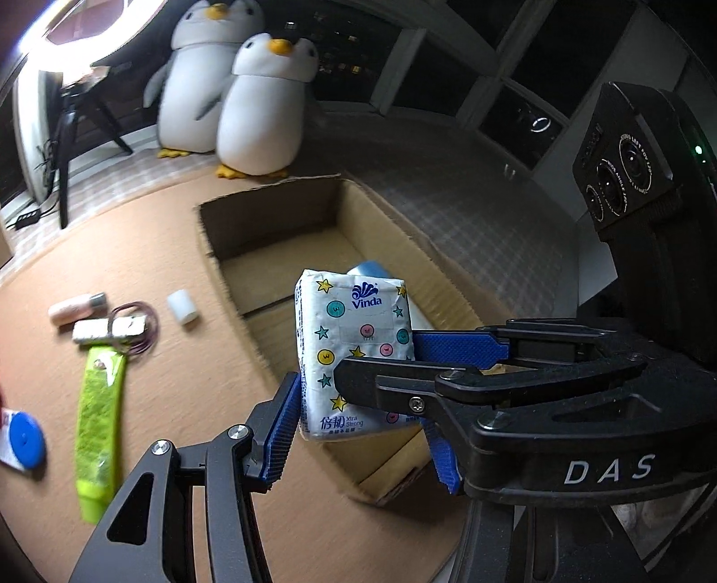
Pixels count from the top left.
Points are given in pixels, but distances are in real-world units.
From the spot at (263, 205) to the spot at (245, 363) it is 14.8 centimetres.
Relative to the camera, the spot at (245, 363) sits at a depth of 20.5 centimetres.
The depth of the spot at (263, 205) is 24.4 centimetres.
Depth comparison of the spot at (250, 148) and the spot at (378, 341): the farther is the spot at (250, 148).
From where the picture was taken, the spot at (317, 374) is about 10.4 centimetres away.
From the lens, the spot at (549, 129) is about 89.3 centimetres away.
